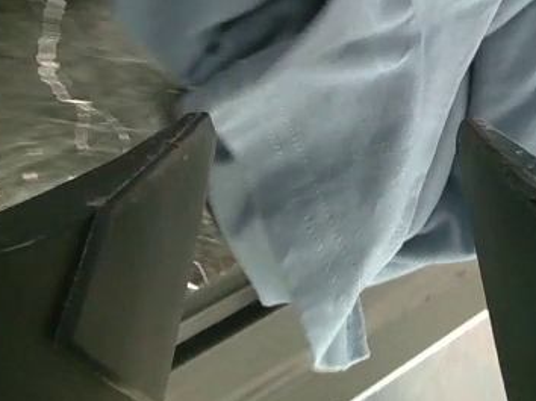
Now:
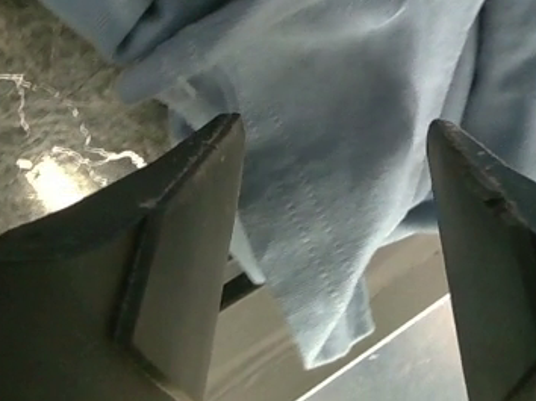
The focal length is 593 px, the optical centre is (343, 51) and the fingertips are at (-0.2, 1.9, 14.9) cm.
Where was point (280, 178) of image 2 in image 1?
[300, 194]
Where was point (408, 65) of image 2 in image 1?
[409, 105]
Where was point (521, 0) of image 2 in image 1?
[506, 59]
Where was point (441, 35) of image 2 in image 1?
[437, 85]
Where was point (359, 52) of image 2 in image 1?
[370, 91]
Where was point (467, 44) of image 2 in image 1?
[458, 95]
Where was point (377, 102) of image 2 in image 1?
[383, 134]
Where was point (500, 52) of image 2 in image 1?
[488, 103]
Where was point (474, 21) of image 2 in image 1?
[465, 75]
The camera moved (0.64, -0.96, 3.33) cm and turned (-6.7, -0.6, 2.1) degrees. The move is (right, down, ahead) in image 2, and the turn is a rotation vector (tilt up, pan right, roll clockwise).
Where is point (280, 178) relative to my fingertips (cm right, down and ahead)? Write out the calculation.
In image 1: (300, 194)
Lens distortion: small
Corrected for the turn = (300, 194) rotated by (6.7, 0.6, -2.1) degrees = (311, 124)
Disparity in y = 124 - 178 = -54 px
Pixels from centre = 124 - 51 = 73 px
Depth = (focal length × move down - pixels from centre × move ahead) / disparity = (593 × (-0.96) - 73 × 3.33) / (-54) = (-569.28 - 243.09) / (-54) = -812.37 / (-54) = 15.0 cm
Right of the camera = (x - centre x) × depth / focal length = (280 - 343) × 15.0 / 593 = -1.6 cm
Down from the camera = (y - centre y) × depth / focal length = (178 - 51) × 15.0 / 593 = 3.2 cm
Offset = (right, down, depth) - fingertips = (-1.6, 3.2, 15.0) - (-0.2, 1.9, 14.9) = (-1.4, 1.3, 0.1) cm
Would the fingertips close on that exact spot? yes
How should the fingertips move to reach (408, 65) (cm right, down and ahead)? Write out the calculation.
In image 1: (409, 105)
Lens distortion: small
Corrected for the turn = (409, 105) rotated by (6.7, 0.6, -2.1) degrees = (416, 33)
Disparity in y = 33 - 65 = -32 px
Pixels from centre = 33 - 51 = -18 px
Depth = (focal length × move down - pixels from centre × move ahead) / disparity = (593 × (-0.96) - (-18) × 3.33) / (-32) = (-569.28 - (-59.94)) / (-32) = -509.34 / (-32) = 15.9 cm
Right of the camera = (x - centre x) × depth / focal length = (408 - 343) × 15.9 / 593 = 1.7 cm
Down from the camera = (y - centre y) × depth / focal length = (65 - 51) × 15.9 / 593 = 0.4 cm
Offset = (right, down, depth) - fingertips = (1.7, 0.4, 15.9) - (-0.2, 1.9, 14.9) = (1.9, -1.5, 1.0) cm
Would the fingertips close on that exact spot? no
